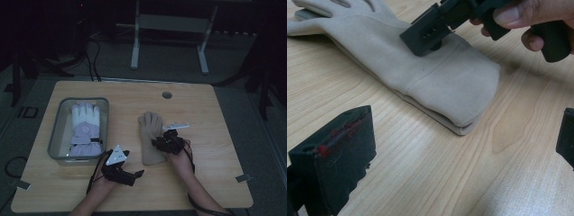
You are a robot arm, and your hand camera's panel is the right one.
Depth reading at the glove near (437, 76)?
~16.7 cm

Which is nearer in depth, point (396, 46) or point (358, 149)?
Point (358, 149)

Point (493, 124) is how far from the camera?
~15.9 cm

As seen in the photo, which lies farther from the camera: point (408, 172) or point (406, 78)?
Point (406, 78)

